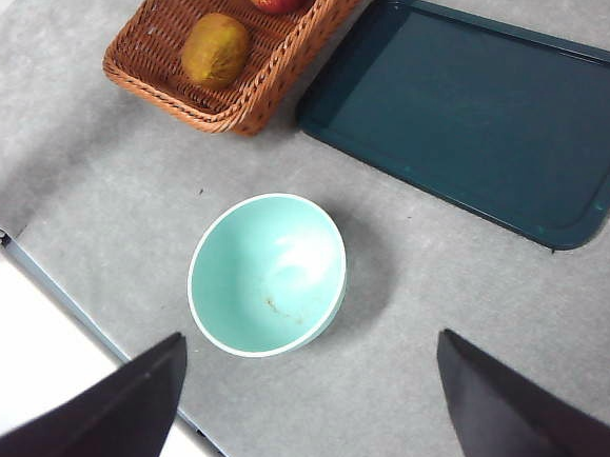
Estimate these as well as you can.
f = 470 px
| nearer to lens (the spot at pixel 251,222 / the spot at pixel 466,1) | The spot at pixel 251,222 |
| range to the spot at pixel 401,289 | 35.5 cm |
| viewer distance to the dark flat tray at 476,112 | 38.5 cm |
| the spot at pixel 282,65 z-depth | 40.1 cm |
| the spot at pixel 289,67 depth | 42.5 cm |
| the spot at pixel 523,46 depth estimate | 39.4 cm |
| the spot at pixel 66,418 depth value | 8.1 cm |
